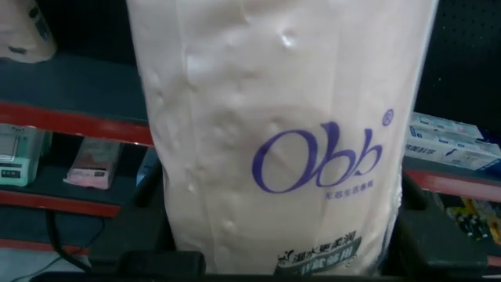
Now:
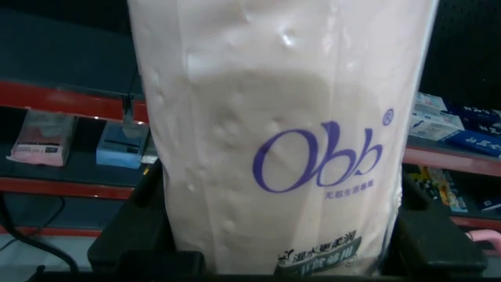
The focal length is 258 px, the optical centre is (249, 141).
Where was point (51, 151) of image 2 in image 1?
[99, 175]
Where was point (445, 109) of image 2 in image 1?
[480, 137]
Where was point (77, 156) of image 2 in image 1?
[120, 180]
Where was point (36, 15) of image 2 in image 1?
[100, 60]
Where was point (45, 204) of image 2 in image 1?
[88, 225]
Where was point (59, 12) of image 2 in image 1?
[118, 57]
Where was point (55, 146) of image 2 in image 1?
[102, 170]
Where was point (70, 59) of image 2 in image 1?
[124, 95]
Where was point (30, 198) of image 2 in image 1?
[76, 219]
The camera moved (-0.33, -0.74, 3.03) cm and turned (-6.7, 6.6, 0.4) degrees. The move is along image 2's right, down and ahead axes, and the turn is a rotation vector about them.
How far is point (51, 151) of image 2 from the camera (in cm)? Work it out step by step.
In image 1: (99, 175)
Lens distortion: small
Corrected for the turn = (99, 175) rotated by (6.7, -6.6, -0.4) degrees = (58, 147)
Parallax in x = 58 − 51 = 7 px, too small to triangulate
Estimated depth ≈ 67.8 cm
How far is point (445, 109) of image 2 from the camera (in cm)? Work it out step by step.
In image 1: (480, 137)
Lens distortion: small
Corrected for the turn = (480, 137) rotated by (6.7, -6.6, -0.4) degrees = (433, 107)
Parallax in x = 433 − 445 = -12 px
Pixels from centre = 433 − 249 = 184 px
Depth = (focal length × move right − pixels from centre × move ahead) / parallax = (258 × (-0.33) − 184 × 3.03) / (-12) = (-85.14 − 557.52) / (-12) = -642.66 / (-12) = 53.6 cm
